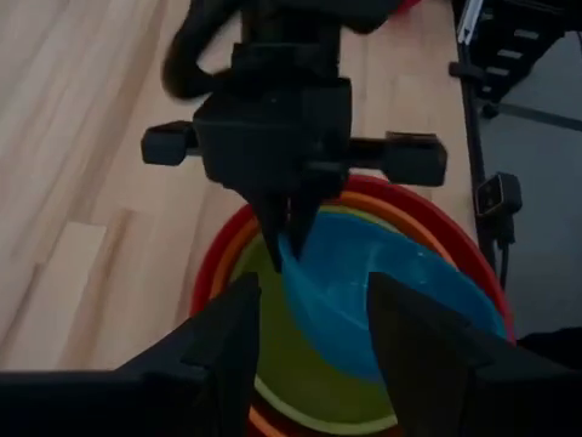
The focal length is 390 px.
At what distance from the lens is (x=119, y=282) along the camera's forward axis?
1.281ft

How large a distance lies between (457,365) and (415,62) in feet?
2.058

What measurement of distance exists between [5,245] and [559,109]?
2.240 meters

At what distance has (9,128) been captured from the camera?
443 millimetres

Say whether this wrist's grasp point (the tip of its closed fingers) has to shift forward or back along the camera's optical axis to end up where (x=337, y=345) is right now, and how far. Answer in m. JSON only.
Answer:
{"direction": "forward", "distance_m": 0.117}

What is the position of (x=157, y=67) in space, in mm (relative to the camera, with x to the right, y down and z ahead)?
(-178, -200, 518)

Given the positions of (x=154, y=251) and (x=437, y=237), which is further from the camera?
(x=154, y=251)

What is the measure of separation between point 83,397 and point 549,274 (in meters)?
1.749

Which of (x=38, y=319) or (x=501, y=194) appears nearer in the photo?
(x=38, y=319)

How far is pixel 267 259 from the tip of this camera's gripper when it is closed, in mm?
233

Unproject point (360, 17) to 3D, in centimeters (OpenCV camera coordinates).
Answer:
(3.4, -10.0, 19.6)

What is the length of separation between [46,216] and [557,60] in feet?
8.100

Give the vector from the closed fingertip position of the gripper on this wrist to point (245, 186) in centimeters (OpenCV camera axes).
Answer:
(-3.1, -3.6, 8.7)

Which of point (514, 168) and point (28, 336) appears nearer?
point (28, 336)

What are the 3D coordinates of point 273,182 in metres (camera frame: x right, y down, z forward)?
(-0.009, -0.017, 0.192)

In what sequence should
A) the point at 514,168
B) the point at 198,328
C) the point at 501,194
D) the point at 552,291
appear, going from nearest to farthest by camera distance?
the point at 198,328, the point at 501,194, the point at 552,291, the point at 514,168

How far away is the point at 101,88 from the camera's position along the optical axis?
489 millimetres

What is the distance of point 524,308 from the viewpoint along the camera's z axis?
4.552 feet

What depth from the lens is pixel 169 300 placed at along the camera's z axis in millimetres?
392

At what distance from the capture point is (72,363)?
0.352 metres

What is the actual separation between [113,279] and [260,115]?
292 mm

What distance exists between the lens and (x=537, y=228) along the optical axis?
155.3 centimetres

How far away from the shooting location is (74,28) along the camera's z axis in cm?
52.3

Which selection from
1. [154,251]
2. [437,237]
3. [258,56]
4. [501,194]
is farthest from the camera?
[501,194]

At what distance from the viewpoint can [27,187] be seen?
41.7 centimetres

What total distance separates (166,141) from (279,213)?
0.268ft

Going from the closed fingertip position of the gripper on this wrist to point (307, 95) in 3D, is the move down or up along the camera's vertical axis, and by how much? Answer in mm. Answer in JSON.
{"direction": "up", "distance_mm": 77}
